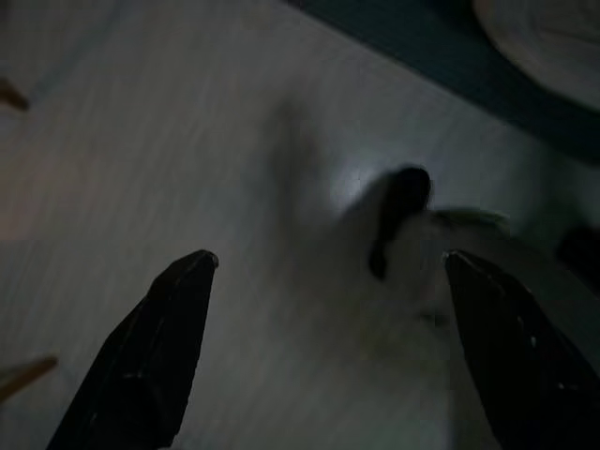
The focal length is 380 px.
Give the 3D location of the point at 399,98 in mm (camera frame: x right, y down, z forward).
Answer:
(152, -195, 595)

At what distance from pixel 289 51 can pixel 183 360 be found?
2.017ft

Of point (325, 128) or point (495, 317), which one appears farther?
point (325, 128)

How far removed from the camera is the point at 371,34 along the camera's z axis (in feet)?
1.942

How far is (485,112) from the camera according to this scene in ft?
1.901

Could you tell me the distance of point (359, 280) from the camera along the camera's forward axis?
64.4 centimetres

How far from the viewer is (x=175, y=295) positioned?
0.082 m

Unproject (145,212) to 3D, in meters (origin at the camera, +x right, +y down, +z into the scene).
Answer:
(-0.279, -0.020, 0.674)

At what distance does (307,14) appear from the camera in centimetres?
61.2

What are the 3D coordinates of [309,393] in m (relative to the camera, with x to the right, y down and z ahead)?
(0.013, 0.308, 0.689)

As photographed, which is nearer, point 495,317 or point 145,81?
point 495,317

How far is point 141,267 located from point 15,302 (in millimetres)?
290

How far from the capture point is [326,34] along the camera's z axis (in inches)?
23.84

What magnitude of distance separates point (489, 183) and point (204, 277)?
589 mm

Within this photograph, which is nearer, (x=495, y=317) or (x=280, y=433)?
(x=495, y=317)

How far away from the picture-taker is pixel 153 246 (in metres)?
0.677

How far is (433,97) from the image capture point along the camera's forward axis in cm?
58.6

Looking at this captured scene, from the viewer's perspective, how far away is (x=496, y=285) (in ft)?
0.284

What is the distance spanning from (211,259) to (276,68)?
57.8 centimetres

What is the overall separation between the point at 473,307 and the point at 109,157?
0.717 m

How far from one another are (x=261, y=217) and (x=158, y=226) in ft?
0.605
